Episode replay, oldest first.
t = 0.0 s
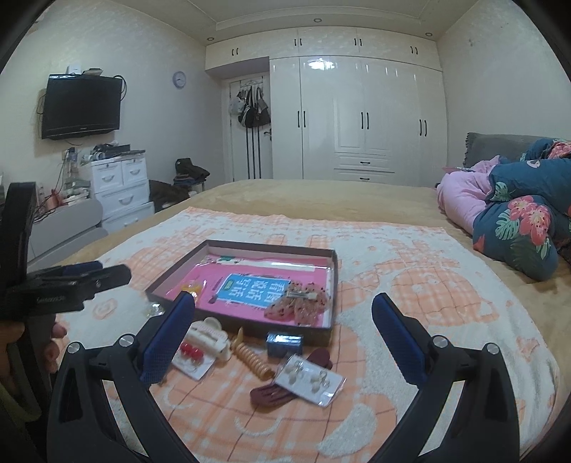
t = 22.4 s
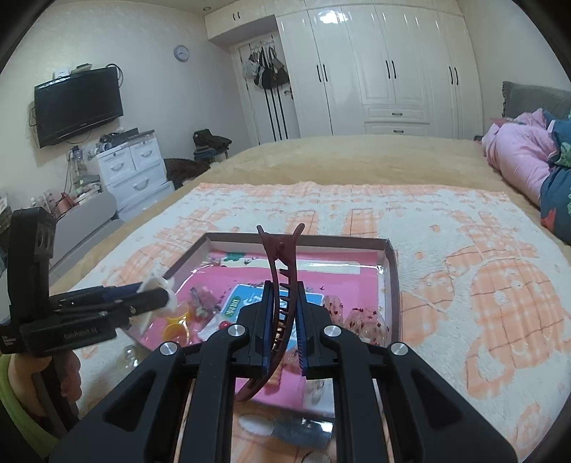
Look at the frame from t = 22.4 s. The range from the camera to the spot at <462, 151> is 0.83 m.
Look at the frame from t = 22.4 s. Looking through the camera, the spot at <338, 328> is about 0.08 m away.
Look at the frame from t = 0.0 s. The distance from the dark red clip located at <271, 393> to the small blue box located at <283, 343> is 0.06 m.
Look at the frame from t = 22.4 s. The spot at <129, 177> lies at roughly 1.22 m from the camera.
